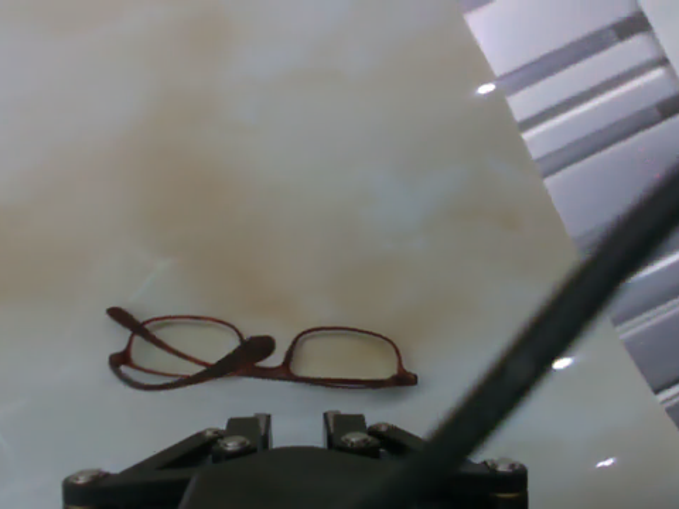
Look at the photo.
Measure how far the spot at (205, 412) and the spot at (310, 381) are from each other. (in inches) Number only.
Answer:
1.9
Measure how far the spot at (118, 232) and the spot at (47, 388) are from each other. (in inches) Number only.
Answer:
3.0
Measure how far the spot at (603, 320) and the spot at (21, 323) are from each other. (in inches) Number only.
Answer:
10.2
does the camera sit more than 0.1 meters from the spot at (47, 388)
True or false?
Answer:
true
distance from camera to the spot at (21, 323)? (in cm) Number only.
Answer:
27.1
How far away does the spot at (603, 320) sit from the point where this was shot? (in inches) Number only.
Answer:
11.8
